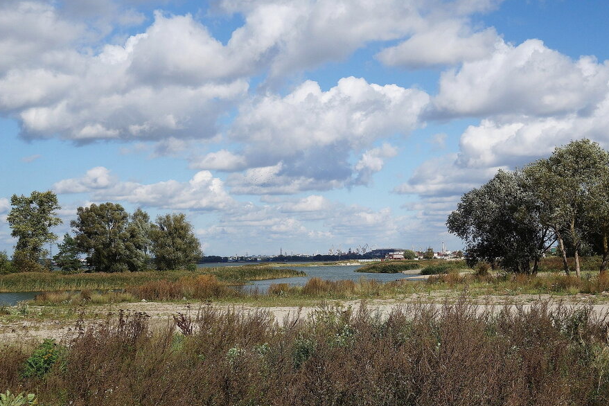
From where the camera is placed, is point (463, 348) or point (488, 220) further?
point (488, 220)

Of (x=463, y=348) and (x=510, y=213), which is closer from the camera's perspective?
(x=463, y=348)

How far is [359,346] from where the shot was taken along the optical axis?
5.49 metres

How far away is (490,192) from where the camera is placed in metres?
33.0

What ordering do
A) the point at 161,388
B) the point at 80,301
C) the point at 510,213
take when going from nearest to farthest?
1. the point at 161,388
2. the point at 80,301
3. the point at 510,213

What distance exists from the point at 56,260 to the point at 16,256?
370cm

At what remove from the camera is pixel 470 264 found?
114 feet

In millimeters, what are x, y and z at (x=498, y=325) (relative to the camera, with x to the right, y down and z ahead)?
(3077, 1952, 8358)

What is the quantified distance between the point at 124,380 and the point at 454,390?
2.75m

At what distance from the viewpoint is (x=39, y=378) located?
6092 mm

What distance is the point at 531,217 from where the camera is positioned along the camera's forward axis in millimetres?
30195

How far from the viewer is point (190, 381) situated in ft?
15.4

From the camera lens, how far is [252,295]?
2506 centimetres

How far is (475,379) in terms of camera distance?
164 inches

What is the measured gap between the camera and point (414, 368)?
4.46m

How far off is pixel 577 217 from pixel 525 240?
138 inches

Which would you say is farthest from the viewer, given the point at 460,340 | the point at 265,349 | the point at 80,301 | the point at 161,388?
the point at 80,301

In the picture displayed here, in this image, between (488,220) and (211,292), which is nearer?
(211,292)

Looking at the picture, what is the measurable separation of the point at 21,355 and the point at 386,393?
5.22 meters

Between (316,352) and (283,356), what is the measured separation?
527 millimetres

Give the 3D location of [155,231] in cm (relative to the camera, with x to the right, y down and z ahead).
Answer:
(-1849, 367, 6946)

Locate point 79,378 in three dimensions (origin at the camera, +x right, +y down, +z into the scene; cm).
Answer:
(-207, 163, 513)

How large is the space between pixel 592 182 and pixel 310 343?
26.4m
